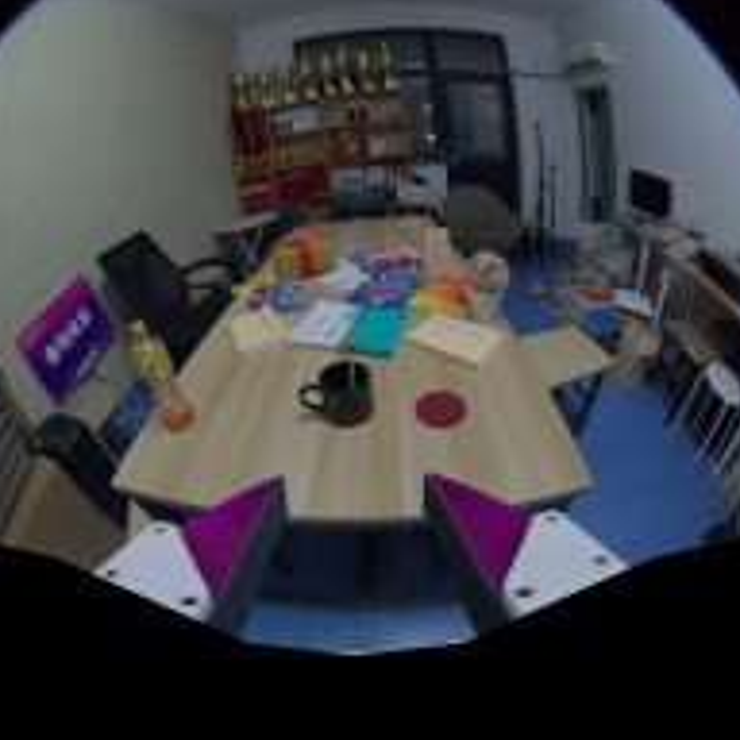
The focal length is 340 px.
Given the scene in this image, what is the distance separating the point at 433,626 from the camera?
0.83m

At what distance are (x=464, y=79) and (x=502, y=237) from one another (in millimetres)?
1929

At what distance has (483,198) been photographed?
2.69 meters

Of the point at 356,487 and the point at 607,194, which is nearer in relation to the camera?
the point at 356,487

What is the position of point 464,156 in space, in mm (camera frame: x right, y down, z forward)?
(1036, -2245, 2958)

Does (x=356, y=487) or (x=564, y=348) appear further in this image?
(x=564, y=348)

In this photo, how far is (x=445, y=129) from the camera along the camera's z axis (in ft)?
9.16

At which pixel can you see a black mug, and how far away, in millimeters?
[341,395], 539 millimeters

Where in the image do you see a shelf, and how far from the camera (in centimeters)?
[321, 121], 254.1 centimeters

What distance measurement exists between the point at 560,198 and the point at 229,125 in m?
3.76

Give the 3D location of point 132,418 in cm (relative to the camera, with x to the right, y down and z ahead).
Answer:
(-117.2, 26.1, 136.5)

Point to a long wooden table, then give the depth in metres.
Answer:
(290, 460), 0.524 metres

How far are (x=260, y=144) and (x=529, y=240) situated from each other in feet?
10.15

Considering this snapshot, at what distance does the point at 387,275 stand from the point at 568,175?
349.6 centimetres

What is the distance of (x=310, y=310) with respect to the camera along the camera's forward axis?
0.95m

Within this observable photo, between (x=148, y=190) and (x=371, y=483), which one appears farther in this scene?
(x=148, y=190)

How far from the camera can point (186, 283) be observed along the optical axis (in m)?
1.74

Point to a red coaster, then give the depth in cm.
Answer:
(441, 410), 59.0 cm

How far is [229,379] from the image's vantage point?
71.4 cm

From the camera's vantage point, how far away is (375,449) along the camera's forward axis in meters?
0.54

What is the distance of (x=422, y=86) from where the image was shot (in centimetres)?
251.3
